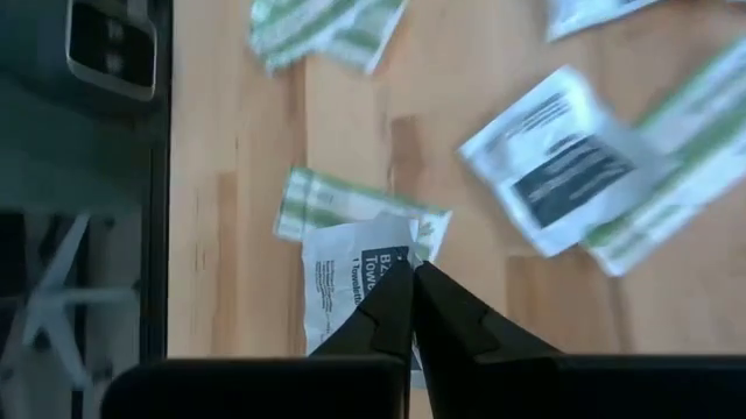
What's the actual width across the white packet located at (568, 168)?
5.0 centimeters

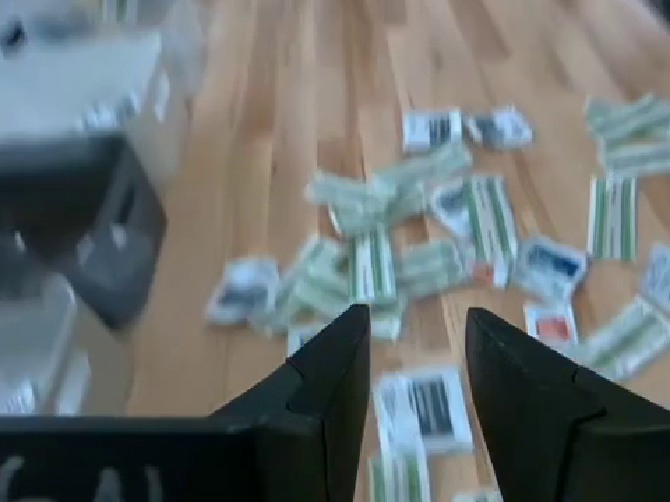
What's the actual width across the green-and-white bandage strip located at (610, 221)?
3.5 centimeters

